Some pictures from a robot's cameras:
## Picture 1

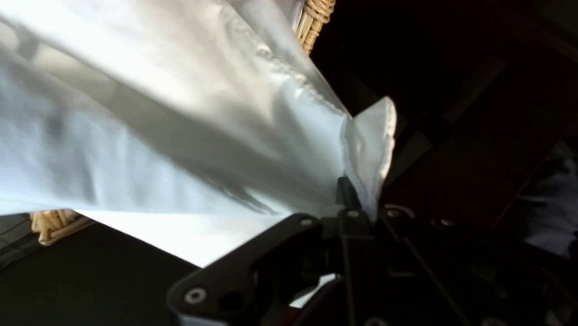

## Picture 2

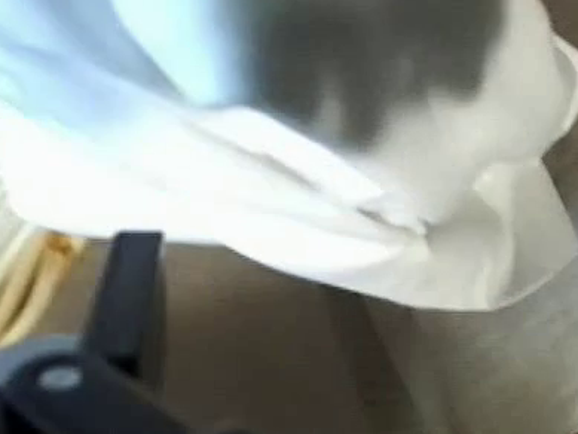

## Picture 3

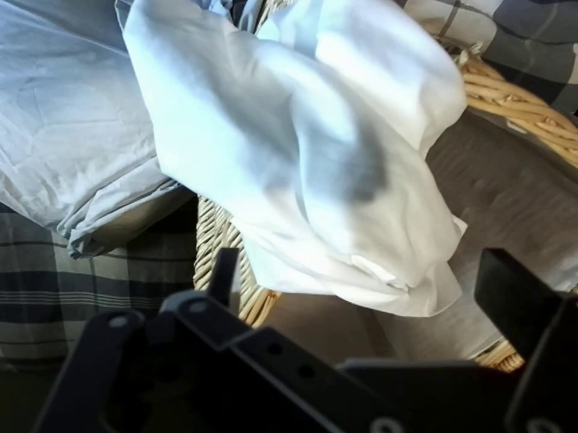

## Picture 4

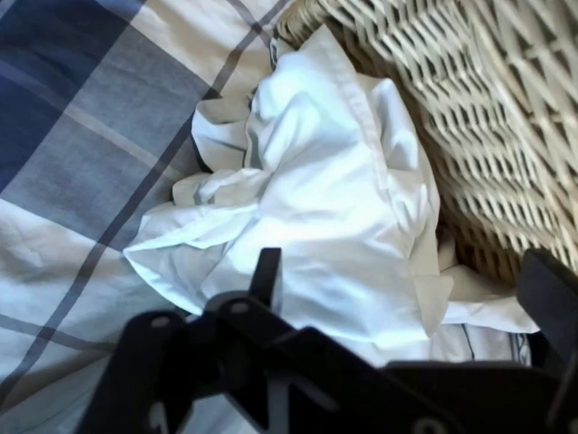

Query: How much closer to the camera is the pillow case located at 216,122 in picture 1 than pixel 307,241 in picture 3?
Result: 45 millimeters
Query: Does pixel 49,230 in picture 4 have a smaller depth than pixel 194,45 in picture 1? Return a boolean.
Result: false
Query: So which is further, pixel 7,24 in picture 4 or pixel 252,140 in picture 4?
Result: pixel 252,140 in picture 4
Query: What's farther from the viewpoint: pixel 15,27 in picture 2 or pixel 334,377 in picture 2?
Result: pixel 334,377 in picture 2
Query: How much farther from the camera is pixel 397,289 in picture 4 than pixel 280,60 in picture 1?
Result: 84 millimeters
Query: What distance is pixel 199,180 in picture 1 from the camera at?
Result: 192 millimeters
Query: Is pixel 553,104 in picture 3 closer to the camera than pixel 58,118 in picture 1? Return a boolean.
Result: false
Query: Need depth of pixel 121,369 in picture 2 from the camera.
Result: 127 millimeters
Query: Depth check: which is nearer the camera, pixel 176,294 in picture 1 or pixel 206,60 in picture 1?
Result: pixel 176,294 in picture 1
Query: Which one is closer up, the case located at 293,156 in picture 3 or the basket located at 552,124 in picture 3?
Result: the case
